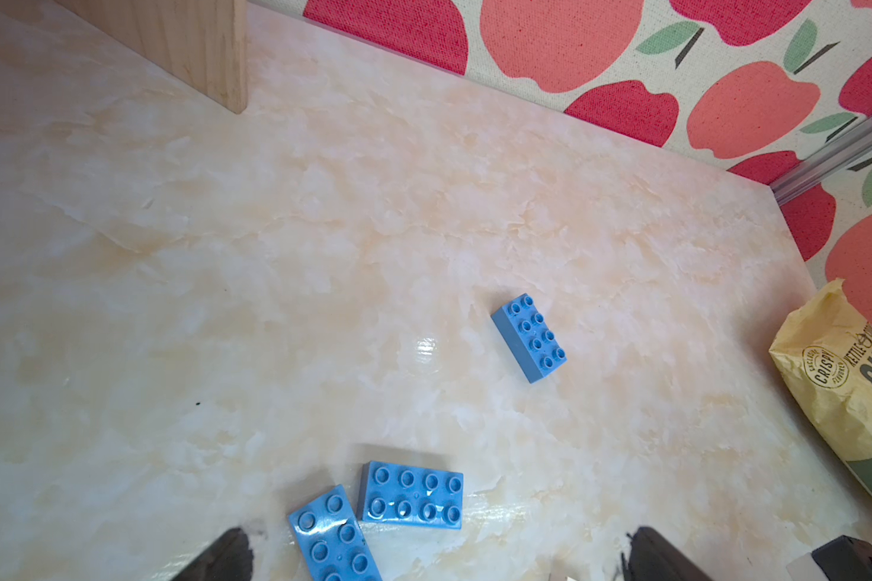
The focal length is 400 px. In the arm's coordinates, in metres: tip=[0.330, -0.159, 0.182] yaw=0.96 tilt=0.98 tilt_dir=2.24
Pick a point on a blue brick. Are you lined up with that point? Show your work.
Blue brick: at (326, 529)
Going straight down, the gripper lands at: (337, 536)
Gap right in the picture ≈ -0.006 m
Gap up in the picture ≈ 0.004 m
Picture right, in the arm's axes = (cos(yaw), sin(yaw)) = (cos(0.96), sin(0.96)) = (0.574, 0.819)
Picture up, in the arm's axes = (-sin(yaw), cos(yaw)) = (-0.819, 0.574)
Move = gap right × picture right + gap up × picture up = -0.006 × (0.574, 0.819) + 0.004 × (-0.819, 0.574) = (-0.007, -0.003) m
New position = tip + move = (0.330, -0.159) + (-0.007, -0.003) = (0.323, -0.162) m
Distance to move = √((-0.007)² + (-0.003)²) = 0.008 m
Lined up (within 0.02 m)? 0.008 < 0.02, so yes
